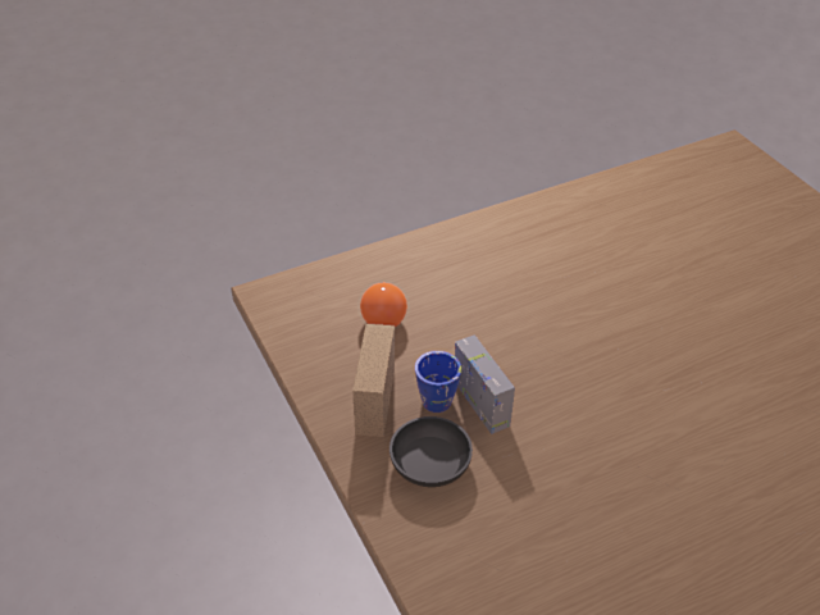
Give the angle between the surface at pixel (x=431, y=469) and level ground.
0 deg

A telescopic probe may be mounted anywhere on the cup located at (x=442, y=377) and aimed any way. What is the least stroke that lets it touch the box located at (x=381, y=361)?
3.3 cm

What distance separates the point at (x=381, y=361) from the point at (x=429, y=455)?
13.2 cm

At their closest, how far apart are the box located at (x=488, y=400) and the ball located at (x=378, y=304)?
11.3 cm

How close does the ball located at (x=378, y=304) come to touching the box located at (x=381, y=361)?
5.6 cm

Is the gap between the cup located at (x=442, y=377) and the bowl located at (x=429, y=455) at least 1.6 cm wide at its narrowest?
yep

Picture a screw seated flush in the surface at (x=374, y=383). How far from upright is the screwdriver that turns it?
0 deg

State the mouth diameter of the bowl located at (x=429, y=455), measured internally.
9.6 cm

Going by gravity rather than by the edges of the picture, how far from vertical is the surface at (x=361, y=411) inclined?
0 deg

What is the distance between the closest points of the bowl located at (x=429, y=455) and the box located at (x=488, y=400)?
4.0 cm

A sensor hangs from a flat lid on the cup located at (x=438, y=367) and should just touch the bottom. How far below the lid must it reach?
6.1 cm

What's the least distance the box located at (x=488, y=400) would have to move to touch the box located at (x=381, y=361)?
8.1 cm

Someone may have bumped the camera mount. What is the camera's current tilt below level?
44 deg

